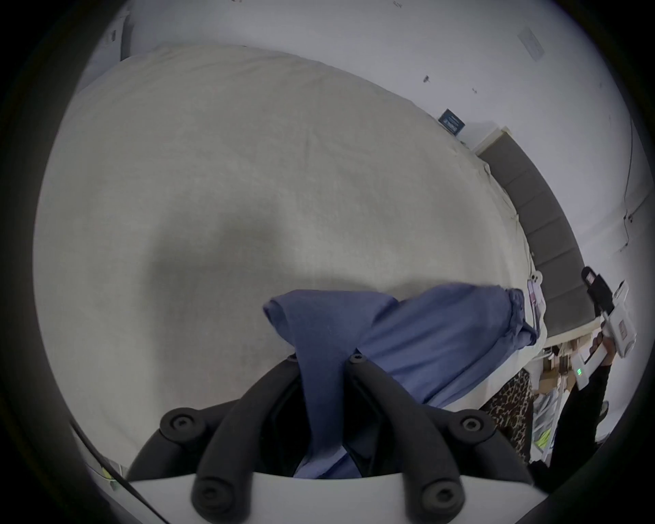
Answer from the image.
At what distance from the camera does the point at (287,396) appear (mm)? A rough figure will do. -> ~63 mm
Can you tell how far the point at (307,128) is from the camera (mm)? A rough figure will do. -> ~229 mm
What's the distance to the point at (443,405) from the camera position (mm)? A rough figure will do. -> ~163 mm
